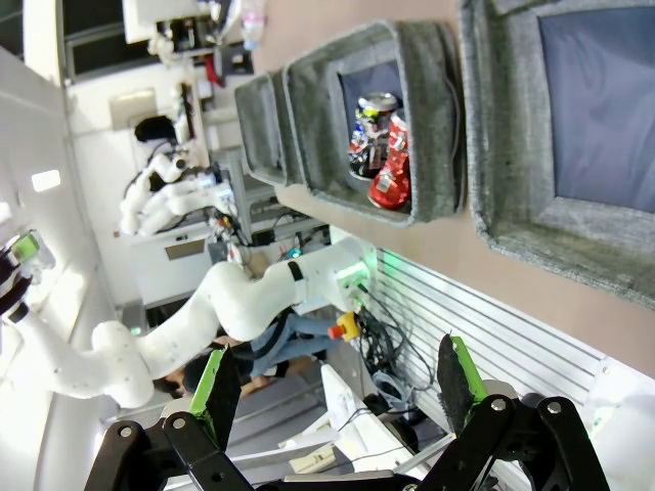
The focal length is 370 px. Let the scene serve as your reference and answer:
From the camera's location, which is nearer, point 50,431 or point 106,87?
point 50,431

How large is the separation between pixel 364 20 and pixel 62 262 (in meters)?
4.030

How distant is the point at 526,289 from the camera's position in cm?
35.0

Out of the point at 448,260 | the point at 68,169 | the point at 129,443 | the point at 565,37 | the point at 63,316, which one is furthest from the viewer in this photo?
the point at 68,169

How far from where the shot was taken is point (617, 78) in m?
0.191

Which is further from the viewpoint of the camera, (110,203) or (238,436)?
(110,203)

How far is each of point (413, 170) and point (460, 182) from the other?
0.074 metres

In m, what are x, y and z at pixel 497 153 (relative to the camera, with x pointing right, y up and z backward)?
(0.147, 0.085, -0.286)

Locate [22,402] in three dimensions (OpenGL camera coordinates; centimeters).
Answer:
(-196.7, -96.8, -169.4)

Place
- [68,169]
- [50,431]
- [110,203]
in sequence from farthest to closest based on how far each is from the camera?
[110,203], [68,169], [50,431]

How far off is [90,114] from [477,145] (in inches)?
209.12

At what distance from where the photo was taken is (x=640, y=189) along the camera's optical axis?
20.4 cm

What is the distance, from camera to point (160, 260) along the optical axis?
4886mm

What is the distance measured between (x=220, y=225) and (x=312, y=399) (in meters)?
2.913

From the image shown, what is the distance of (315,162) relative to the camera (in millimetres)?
601

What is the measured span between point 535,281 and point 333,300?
0.664m

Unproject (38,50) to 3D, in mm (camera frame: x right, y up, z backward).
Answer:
(-3682, 2610, -3214)

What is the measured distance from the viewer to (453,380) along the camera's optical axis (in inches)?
4.76

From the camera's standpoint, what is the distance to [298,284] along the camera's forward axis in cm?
89.9

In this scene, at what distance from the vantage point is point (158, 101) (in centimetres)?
433.2

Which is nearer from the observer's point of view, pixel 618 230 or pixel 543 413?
pixel 543 413

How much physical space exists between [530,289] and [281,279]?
0.626 meters

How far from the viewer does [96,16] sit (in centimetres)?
359.0
